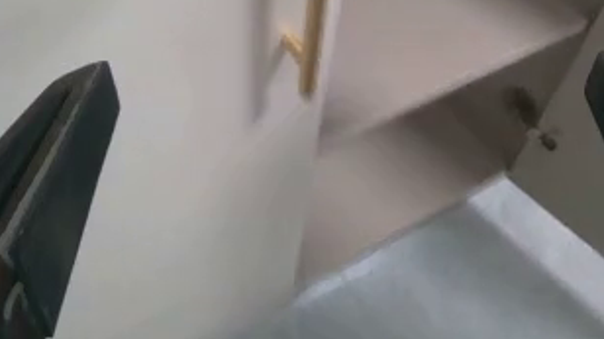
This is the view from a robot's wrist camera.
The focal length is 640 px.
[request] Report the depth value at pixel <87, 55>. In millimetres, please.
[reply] About 284 millimetres from the camera.
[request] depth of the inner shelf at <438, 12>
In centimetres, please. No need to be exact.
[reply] The inner shelf at <438, 12> sits about 68 centimetres away.
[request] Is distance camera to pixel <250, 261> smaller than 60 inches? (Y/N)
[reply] Y
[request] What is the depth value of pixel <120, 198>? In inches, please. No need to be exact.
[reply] Somewhere near 16 inches.
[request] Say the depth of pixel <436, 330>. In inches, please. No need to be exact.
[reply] About 36 inches from the camera.
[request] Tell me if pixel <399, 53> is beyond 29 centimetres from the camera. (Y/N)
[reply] Y
